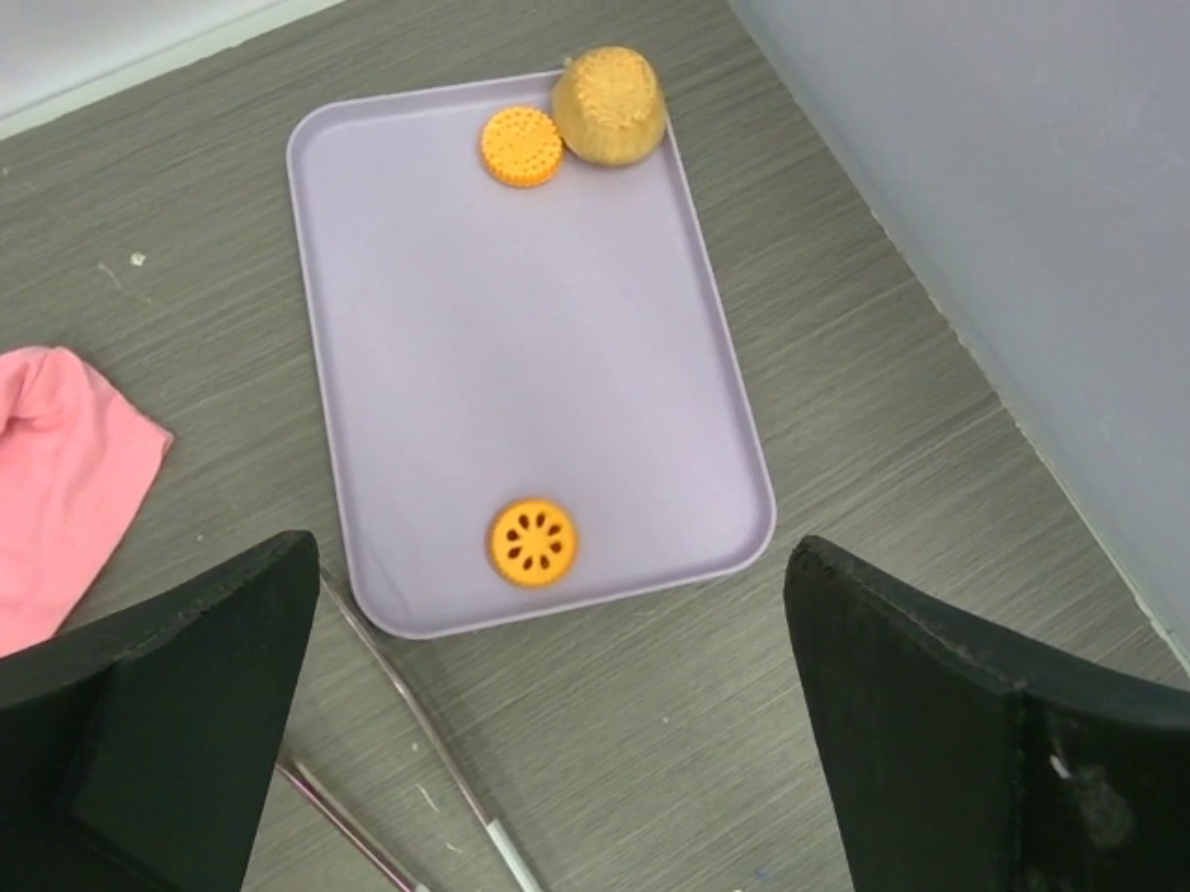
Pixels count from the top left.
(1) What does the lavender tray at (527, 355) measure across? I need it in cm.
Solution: 22.5 centimeters
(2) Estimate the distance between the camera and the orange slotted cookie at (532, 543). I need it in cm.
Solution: 41.1 centimeters
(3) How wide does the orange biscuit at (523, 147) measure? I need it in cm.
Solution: 4.8 centimeters
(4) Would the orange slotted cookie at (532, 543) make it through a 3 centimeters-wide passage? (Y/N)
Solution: N
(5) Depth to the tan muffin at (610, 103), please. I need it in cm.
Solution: 44.4 centimeters
